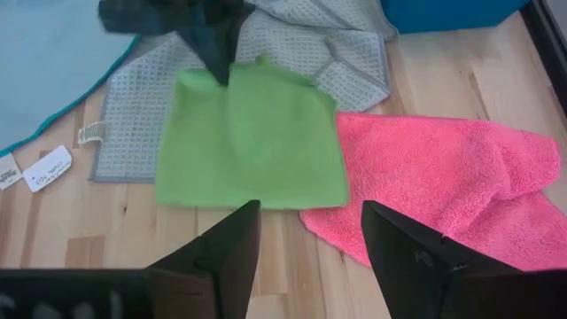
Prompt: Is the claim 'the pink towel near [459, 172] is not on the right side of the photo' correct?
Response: no

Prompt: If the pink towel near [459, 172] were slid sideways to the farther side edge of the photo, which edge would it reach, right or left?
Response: left

